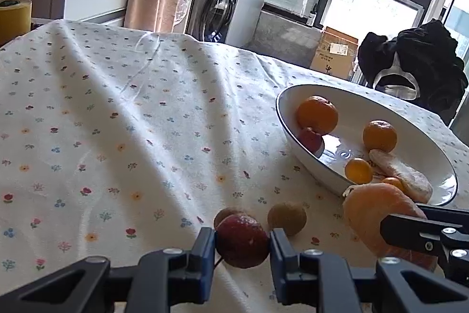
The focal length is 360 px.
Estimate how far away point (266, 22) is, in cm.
285.4
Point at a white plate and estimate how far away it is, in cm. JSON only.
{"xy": [415, 149], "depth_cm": 38.5}
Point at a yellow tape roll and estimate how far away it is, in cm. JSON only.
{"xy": [5, 17], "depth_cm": 37.1}
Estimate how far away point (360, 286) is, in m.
0.092
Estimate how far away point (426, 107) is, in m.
1.189
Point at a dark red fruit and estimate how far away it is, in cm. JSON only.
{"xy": [241, 237], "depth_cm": 14.2}
